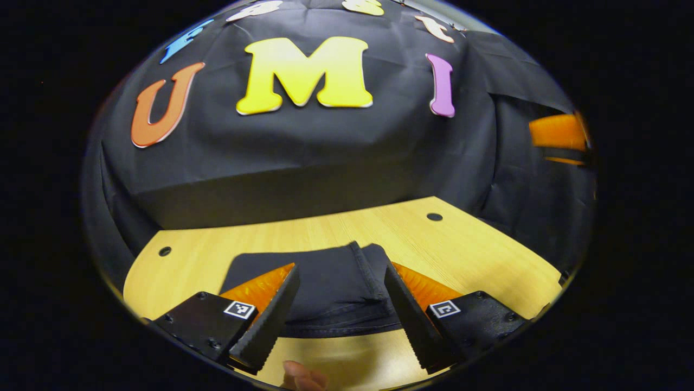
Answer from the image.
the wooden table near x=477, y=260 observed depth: 0.282 meters
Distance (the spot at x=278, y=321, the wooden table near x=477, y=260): 0.401 meters
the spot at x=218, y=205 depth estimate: 0.397 meters
